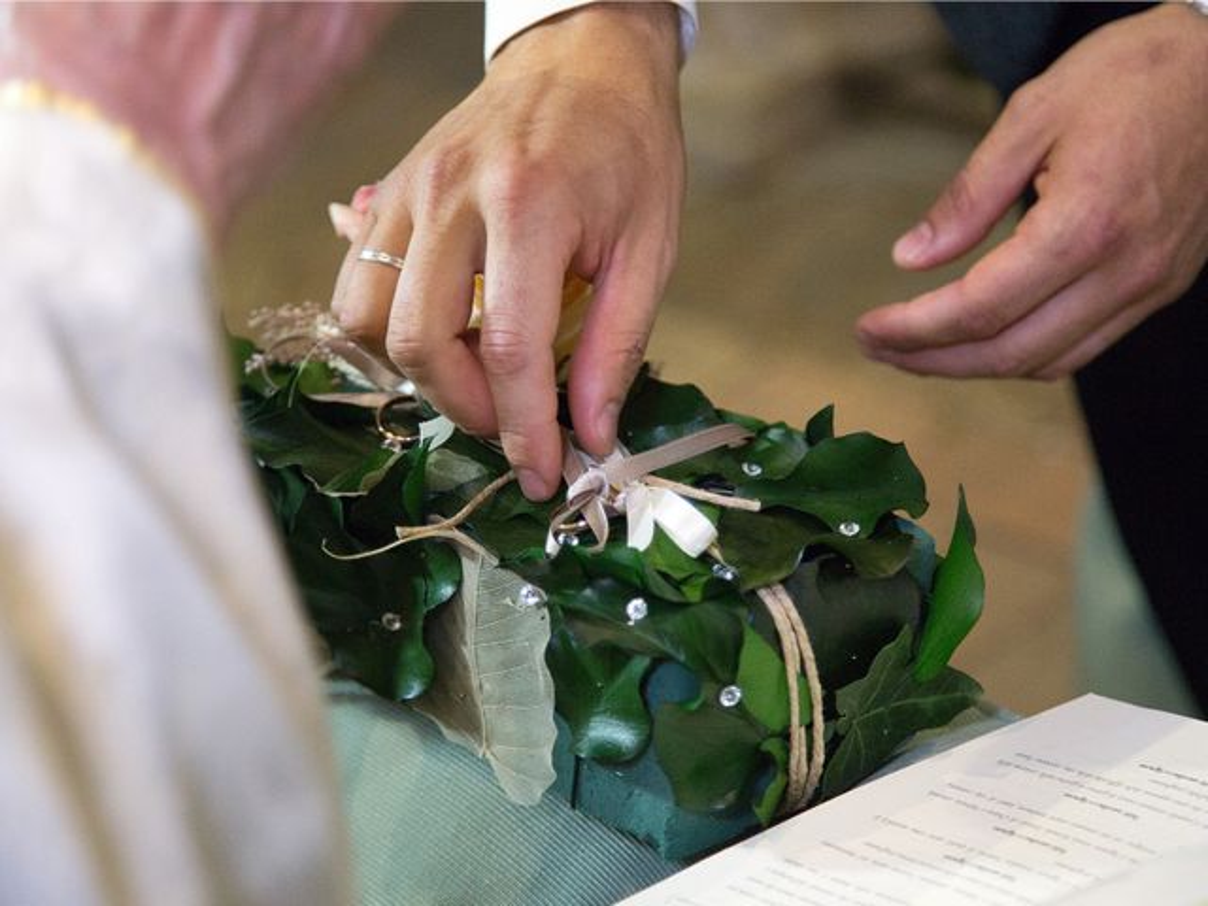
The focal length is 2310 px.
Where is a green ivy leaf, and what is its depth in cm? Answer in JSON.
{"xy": [952, 599], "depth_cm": 68.6}
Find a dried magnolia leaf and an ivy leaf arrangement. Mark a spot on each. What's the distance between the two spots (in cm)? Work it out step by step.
Dried magnolia leaf: at (495, 678), depth ≈ 68.9 cm
Ivy leaf arrangement: at (625, 589), depth ≈ 66.7 cm
Offset across the image ≈ 4.7 cm
Depth offset = 68.9 - 66.7 = 2.2 cm
Distance = √(offset across the image² + depth offset²) = √(4.7² + 2.2²) = 5.2 cm
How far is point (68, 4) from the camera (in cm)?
48.5
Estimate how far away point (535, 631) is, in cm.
67.3
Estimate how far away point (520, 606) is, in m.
0.676
